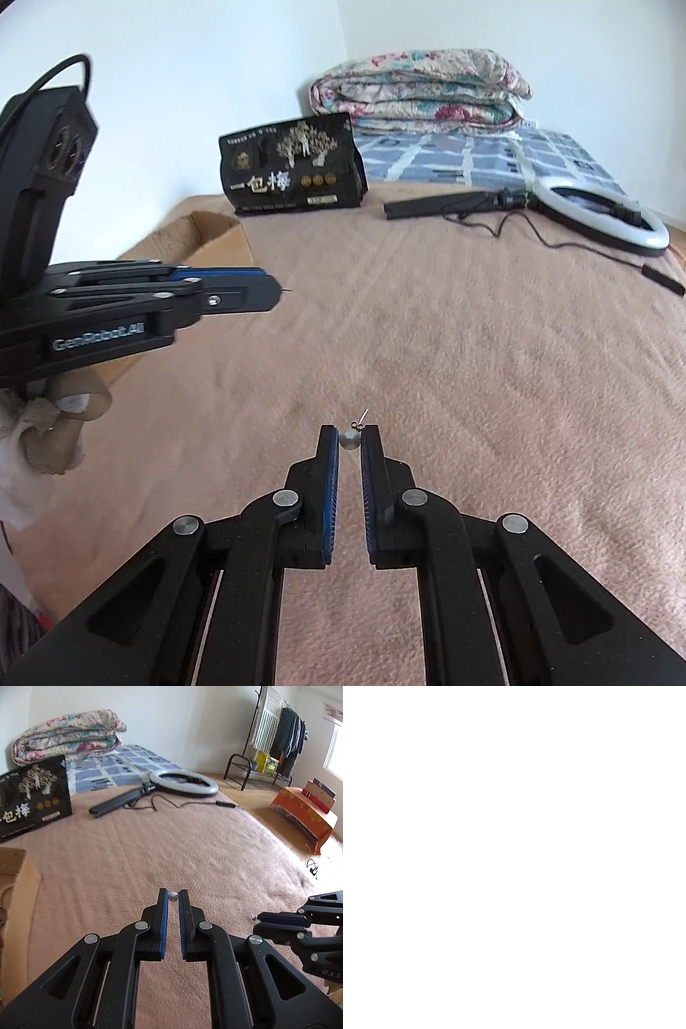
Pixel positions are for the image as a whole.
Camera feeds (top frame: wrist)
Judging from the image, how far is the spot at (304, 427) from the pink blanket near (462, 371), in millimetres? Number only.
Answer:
119
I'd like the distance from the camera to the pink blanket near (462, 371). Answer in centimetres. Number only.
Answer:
22.6
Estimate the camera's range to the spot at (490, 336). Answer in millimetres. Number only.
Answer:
244
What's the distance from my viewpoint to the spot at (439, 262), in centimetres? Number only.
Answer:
32.9
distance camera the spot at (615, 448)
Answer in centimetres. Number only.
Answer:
15.3
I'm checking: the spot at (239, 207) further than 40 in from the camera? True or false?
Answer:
False
